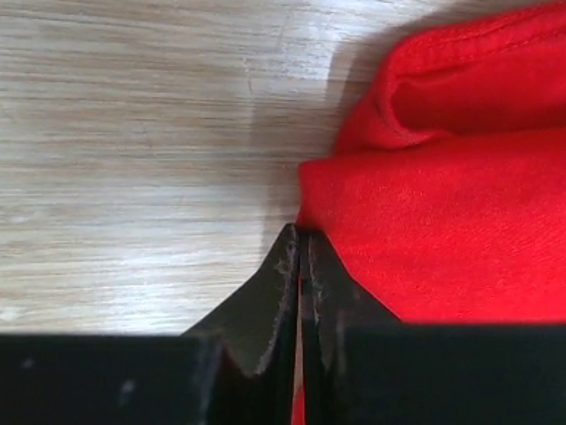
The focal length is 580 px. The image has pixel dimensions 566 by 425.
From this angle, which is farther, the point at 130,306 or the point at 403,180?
the point at 130,306

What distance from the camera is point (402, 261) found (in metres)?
0.16

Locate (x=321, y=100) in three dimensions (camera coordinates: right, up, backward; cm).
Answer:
(1.0, 2.8, -14.3)

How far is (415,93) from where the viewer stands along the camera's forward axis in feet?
0.47

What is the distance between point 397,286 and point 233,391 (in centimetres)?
13.1

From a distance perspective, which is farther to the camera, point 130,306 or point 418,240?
point 130,306

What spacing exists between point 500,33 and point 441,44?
0.051ft

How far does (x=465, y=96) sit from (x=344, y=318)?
0.277 ft

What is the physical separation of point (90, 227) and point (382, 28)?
0.290 ft

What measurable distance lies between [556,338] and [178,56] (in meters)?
0.11

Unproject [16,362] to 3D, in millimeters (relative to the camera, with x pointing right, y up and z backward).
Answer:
(-15, -8, -34)

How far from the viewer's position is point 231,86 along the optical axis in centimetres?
13.4

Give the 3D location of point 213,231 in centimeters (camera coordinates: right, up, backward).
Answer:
(-1.9, -0.5, -16.1)

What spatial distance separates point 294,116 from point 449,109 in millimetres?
41

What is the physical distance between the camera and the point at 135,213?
15.1 cm

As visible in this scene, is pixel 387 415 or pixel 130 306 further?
pixel 130 306

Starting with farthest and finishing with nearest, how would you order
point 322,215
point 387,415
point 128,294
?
1. point 128,294
2. point 322,215
3. point 387,415

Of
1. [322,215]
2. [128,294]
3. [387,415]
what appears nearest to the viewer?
[387,415]

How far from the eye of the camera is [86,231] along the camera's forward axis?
0.495ft

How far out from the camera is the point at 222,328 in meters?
0.09

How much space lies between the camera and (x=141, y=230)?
15.5 centimetres

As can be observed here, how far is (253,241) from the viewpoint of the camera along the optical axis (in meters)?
0.17

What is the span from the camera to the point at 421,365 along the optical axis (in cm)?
3.3
